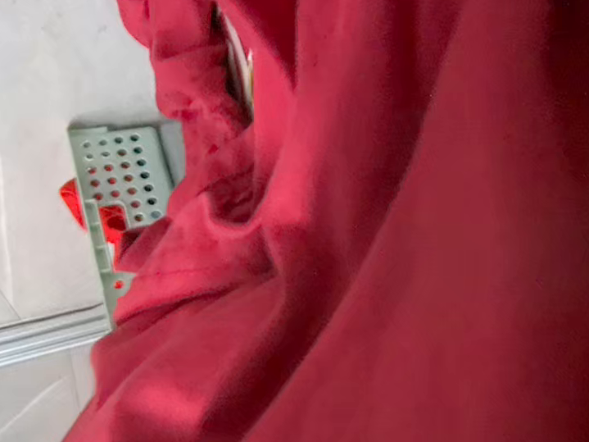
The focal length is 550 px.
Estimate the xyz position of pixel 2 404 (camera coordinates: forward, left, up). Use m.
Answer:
(0.735, 0.388, -0.233)

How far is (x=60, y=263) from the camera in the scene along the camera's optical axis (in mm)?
694

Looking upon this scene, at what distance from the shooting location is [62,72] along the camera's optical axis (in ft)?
1.64

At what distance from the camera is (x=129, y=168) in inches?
20.90

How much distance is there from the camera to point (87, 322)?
0.78 m

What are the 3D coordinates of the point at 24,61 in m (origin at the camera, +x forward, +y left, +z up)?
(0.481, 0.217, 0.117)

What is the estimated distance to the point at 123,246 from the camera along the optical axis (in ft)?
1.58

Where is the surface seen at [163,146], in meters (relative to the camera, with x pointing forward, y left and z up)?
(0.553, 0.125, 0.063)

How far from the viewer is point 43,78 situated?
0.50 metres

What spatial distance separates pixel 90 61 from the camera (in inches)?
19.74

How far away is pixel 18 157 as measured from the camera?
1.817 ft

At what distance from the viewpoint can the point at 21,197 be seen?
59.3 centimetres
